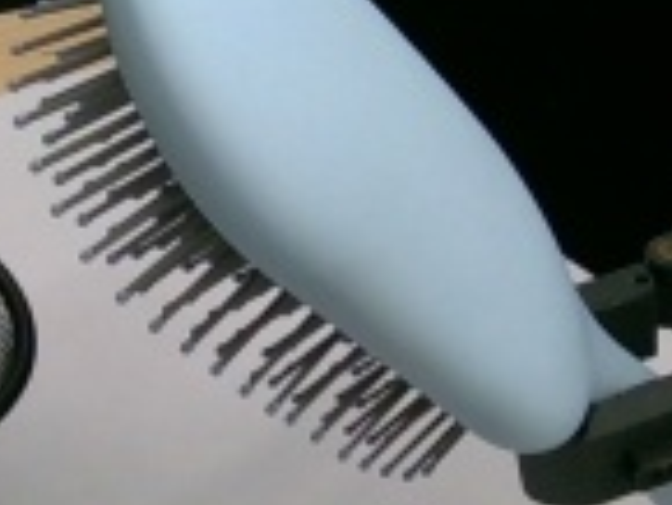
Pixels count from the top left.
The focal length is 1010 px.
Q: Tell me the distance between the camera and the point at (479,479). In centimetres, please.
A: 41.9 cm
Q: Report the depth value at the point at (187,400). In centimetres, please.
A: 38.5 cm
Q: What's the distance from my viewpoint to the point at (187,44)? In centimetres, please.
A: 14.7 cm
Q: From this vantage point, how far off is the point at (655,261)? In centimetres, please.
A: 22.6 cm
Q: Which one is farther, camera-wise: the point at (2,470) or the point at (206,113)?
A: the point at (2,470)
Q: What's the length of the vector from the point at (479,479) to the point at (243,173)? In centimetres, please.
A: 30.1 cm
Q: I need the actual distance from the point at (187,400) to the point at (206,113), not the on-screen one. In centimetres, please.
A: 25.5 cm
